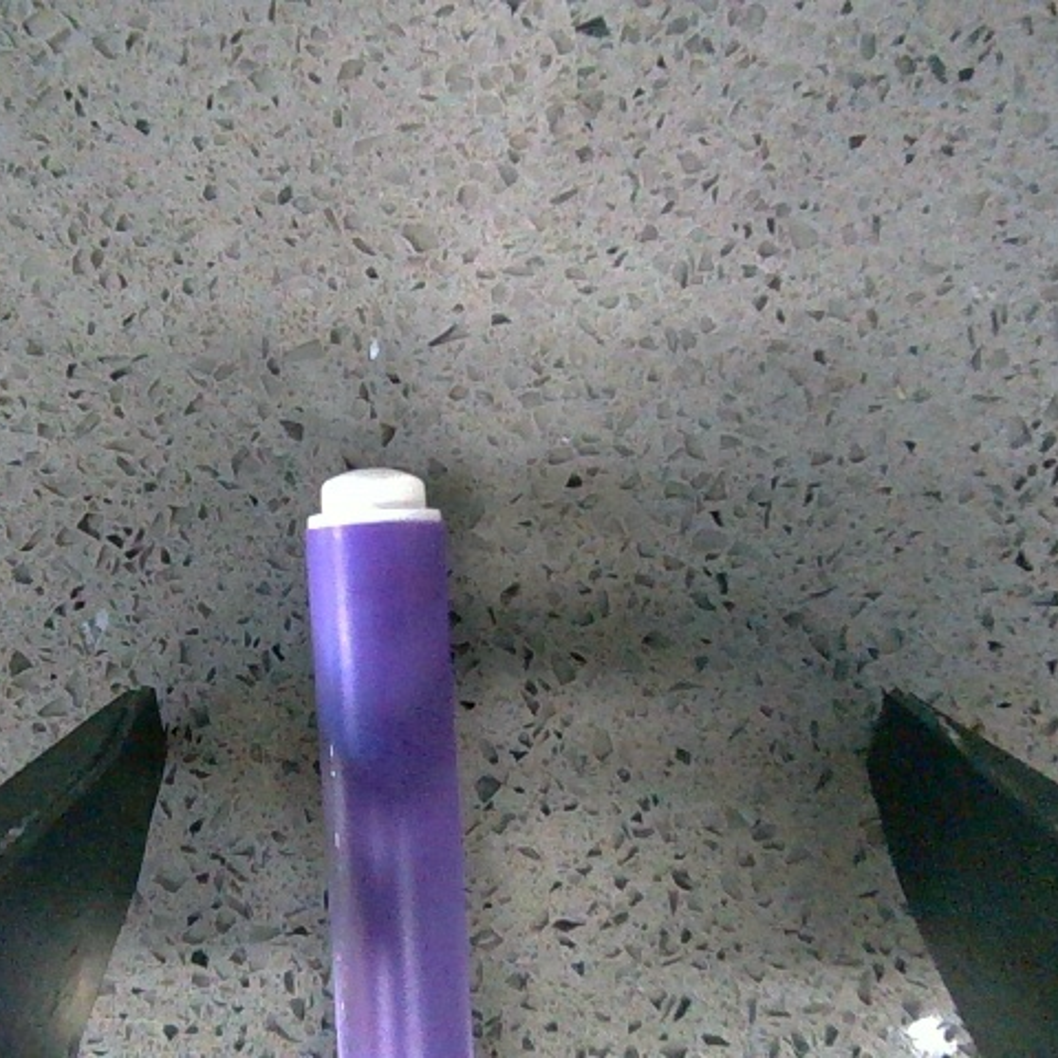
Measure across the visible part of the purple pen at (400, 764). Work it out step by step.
Actual size ~ 1.4 cm
Opposite edges: (323, 769), (455, 761)
Size in pixels = sqrt((455 - 323)**2 + (769 - 761)**2) = 132 px
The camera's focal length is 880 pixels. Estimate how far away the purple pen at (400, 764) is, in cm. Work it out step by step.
Distance from the camera = focal length * actual size / size in pixels = 880 * 1.4 / 132 = 9.3 cm
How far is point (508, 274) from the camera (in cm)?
10.6
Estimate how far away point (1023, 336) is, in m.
0.104
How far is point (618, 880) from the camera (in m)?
0.102
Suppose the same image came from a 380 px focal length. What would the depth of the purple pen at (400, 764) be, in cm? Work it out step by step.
Distance from the camera = focal length * actual size / size in pixels = 380 * 1.4 / 132 = 4.0 cm
